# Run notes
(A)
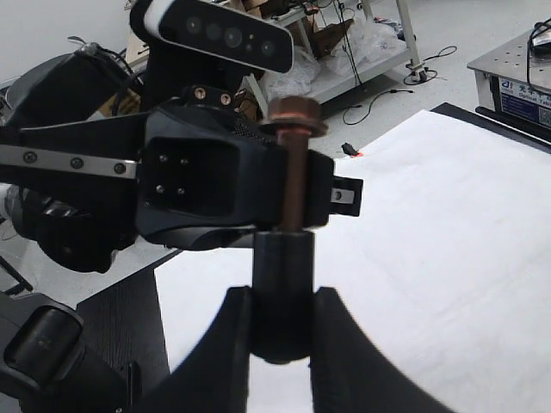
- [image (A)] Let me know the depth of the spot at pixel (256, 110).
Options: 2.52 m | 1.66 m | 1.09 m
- 2.52 m
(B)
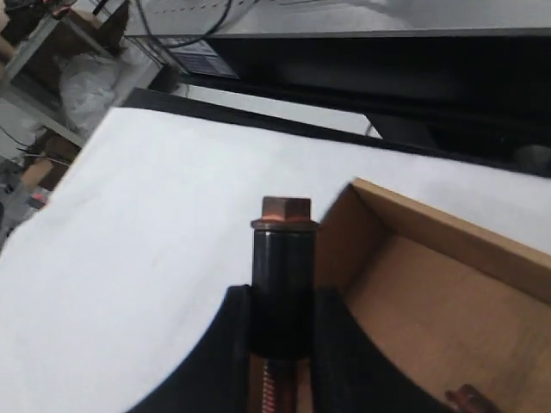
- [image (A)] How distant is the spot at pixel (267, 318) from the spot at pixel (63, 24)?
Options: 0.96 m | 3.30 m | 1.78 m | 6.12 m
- 3.30 m
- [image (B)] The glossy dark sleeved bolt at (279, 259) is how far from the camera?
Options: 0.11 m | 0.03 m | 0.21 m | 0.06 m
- 0.11 m
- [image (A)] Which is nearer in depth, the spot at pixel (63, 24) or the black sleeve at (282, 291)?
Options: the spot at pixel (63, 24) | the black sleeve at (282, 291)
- the black sleeve at (282, 291)
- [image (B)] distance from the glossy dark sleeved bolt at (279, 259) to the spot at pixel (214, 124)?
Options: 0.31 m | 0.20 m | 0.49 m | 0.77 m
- 0.31 m
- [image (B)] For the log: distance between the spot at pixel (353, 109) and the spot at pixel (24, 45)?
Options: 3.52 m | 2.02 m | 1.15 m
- 2.02 m
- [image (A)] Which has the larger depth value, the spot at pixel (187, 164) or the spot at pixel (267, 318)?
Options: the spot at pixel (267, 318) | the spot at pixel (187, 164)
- the spot at pixel (187, 164)
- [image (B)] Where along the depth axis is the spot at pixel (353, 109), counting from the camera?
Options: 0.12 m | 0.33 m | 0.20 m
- 0.33 m
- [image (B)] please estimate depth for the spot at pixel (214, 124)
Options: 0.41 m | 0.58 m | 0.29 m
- 0.41 m
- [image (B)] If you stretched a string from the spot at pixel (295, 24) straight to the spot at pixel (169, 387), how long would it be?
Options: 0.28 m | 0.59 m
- 0.28 m
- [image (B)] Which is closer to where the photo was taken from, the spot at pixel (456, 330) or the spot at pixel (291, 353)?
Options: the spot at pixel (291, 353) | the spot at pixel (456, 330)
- the spot at pixel (291, 353)
